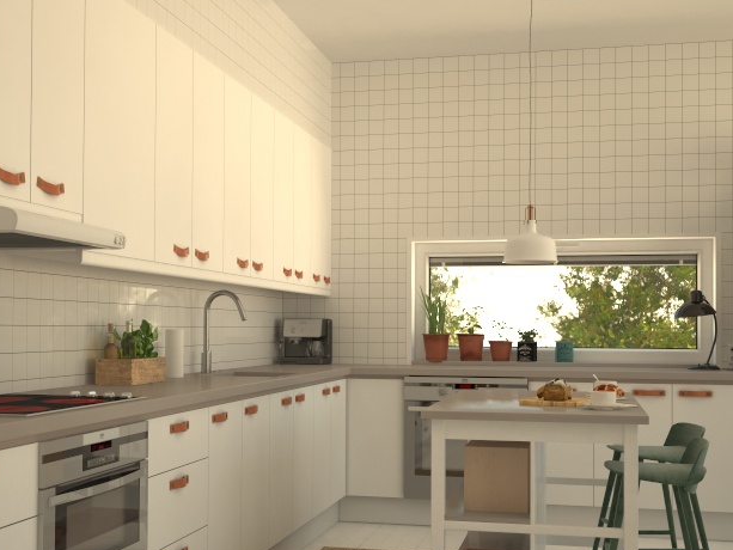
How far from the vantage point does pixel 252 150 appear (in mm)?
5262

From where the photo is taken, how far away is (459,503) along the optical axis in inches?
163

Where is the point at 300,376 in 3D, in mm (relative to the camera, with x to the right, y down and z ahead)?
(-321, 493, 5146)

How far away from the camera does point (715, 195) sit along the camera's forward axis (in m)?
6.48

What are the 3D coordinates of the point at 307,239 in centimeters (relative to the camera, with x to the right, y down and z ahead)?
(-35, -21, 632)

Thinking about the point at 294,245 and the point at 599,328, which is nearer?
the point at 294,245

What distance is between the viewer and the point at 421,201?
269 inches

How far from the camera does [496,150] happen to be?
6.75 metres

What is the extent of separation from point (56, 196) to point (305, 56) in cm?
330

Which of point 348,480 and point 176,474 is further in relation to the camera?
point 348,480

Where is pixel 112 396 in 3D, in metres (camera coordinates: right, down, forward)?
(-0.81, 0.39, 3.35)

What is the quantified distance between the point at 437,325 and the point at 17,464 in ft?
14.4

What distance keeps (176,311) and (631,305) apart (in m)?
3.03

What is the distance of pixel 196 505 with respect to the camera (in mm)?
3809

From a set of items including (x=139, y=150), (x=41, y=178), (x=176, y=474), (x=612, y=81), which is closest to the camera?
(x=41, y=178)

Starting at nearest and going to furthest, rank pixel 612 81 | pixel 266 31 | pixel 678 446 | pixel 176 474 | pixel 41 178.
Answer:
1. pixel 41 178
2. pixel 176 474
3. pixel 678 446
4. pixel 266 31
5. pixel 612 81

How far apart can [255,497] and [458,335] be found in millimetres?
2548

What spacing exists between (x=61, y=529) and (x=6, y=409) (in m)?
0.36

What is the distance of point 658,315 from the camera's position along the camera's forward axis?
668 centimetres

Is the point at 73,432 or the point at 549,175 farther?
the point at 549,175

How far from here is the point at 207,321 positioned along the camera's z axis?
531 centimetres

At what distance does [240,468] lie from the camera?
170 inches

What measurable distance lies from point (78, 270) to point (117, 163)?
0.61 m
